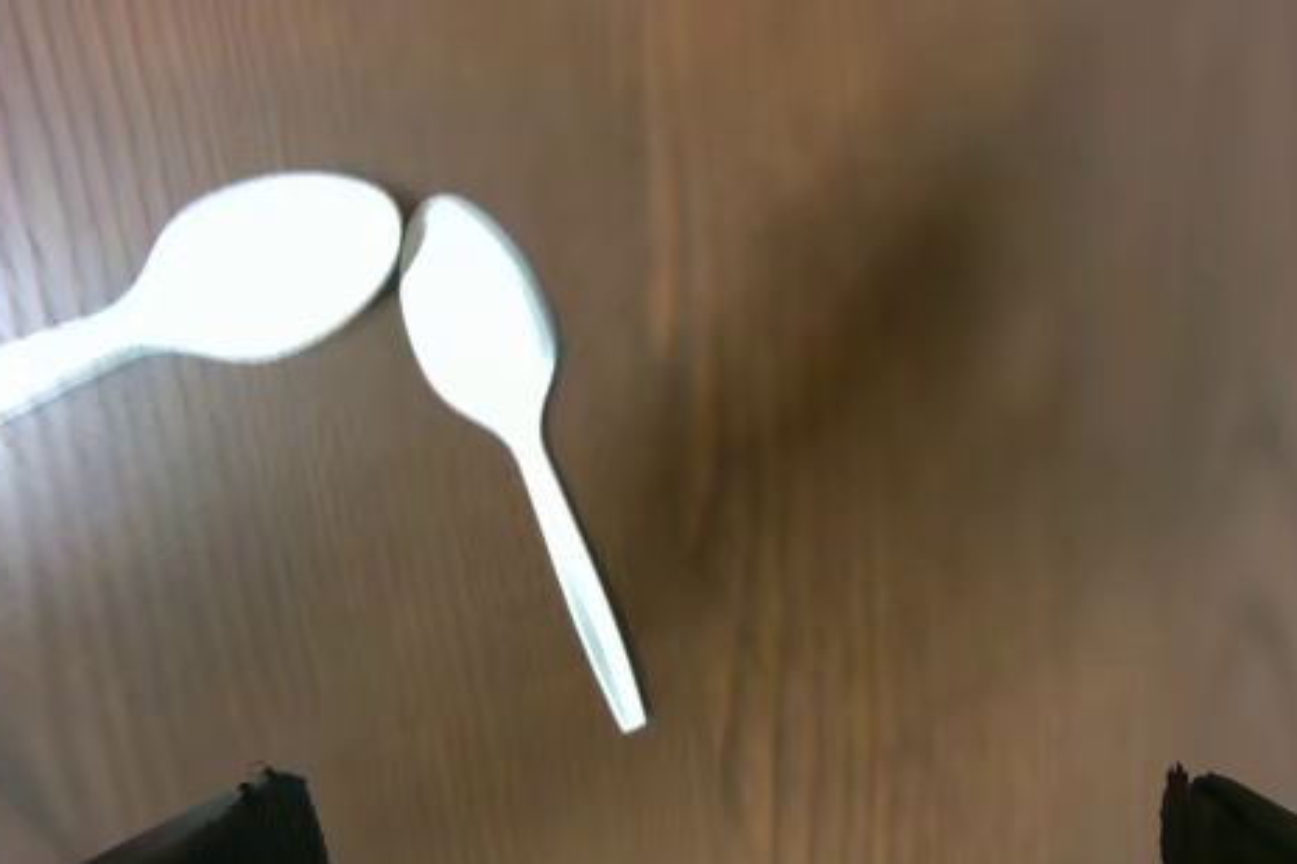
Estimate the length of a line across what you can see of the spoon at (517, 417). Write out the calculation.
Physical size ~ 16.8 cm
Endpoints: (426, 203), (645, 715)
Apparent size = sqrt((645 - 426)**2 + (715 - 203)**2) = 557 px
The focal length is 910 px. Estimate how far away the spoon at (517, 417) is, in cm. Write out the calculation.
Distance from the camera = focal length * physical size / apparent size = 910 * 16.8 / 557 = 27.4 cm
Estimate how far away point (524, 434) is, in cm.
26.4
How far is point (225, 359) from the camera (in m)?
0.234
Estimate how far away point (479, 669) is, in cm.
27.6
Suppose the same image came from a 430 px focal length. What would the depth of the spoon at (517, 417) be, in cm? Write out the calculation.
Distance from the camera = focal length * physical size / apparent size = 430 * 16.8 / 557 = 13.0 cm
